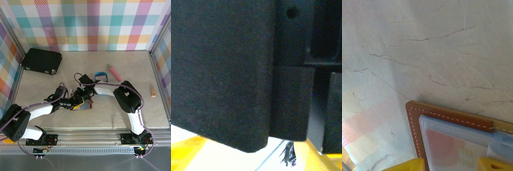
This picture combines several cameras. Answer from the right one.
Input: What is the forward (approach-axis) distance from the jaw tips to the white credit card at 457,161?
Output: 0.013 metres
